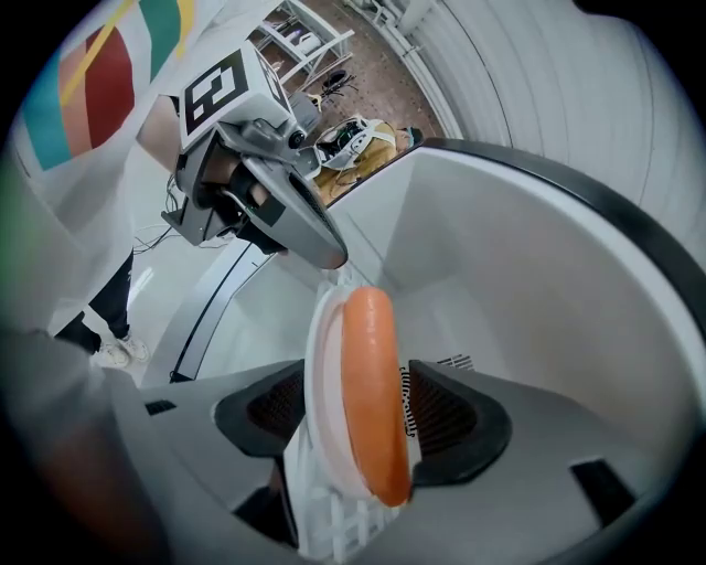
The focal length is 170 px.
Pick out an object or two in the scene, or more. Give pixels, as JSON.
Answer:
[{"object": "white plate", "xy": [324, 375]}, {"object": "long orange sausage", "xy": [374, 385]}]

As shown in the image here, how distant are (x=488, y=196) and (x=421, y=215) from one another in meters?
0.11

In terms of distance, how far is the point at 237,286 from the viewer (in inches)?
15.04

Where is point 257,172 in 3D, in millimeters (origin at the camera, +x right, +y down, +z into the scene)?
(-65, -72, 91)

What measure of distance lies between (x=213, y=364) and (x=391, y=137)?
4.871 feet

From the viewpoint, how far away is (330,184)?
1.09 metres

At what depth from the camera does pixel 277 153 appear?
0.384 ft

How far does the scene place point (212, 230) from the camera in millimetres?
123

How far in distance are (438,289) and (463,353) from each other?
10.9 cm

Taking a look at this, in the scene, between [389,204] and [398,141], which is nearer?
[389,204]

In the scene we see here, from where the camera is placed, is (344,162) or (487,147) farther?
(344,162)

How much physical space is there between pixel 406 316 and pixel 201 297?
0.43 metres

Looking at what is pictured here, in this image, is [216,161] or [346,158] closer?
[216,161]

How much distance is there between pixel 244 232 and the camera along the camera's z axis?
0.15 meters

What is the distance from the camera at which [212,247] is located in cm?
102.4

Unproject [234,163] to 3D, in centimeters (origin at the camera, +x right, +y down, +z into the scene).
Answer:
(-8.7, -8.4, 9.0)

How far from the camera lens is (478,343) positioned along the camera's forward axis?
17.8 cm

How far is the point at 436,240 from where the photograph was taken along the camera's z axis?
0.674 ft
